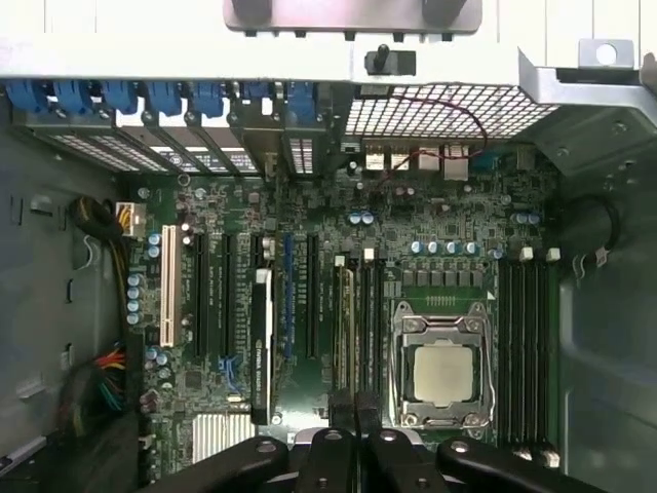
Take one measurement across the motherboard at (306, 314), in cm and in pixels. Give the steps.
True size ≈ 31.7 cm
Edge pixels: (132, 327), (557, 296)
Size in the image = √((557 − 132)² + (327 − 296)²) = 426 px
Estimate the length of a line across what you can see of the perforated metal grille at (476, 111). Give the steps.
True size ≈ 11.1 cm
Edge pixels: (350, 111), (551, 111)
Size in the image = 551 − 350 = 201 px
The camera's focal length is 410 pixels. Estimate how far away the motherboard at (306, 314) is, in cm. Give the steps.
Distance = focal length × true size / size in the image = 410 × 31.7 / 426 = 30.5 cm
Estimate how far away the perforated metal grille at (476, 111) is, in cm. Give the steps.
Distance = focal length × true size / size in the image = 410 × 11.1 / 201 = 22.6 cm
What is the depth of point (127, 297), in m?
0.29
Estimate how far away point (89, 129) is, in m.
0.19
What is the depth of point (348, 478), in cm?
9.2
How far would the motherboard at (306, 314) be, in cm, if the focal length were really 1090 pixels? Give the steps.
Distance = focal length × true size / size in the image = 1090 × 31.7 / 426 = 81.1 cm
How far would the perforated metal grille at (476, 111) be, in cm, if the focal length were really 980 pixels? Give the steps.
Distance = focal length × true size / size in the image = 980 × 11.1 / 201 = 54.1 cm
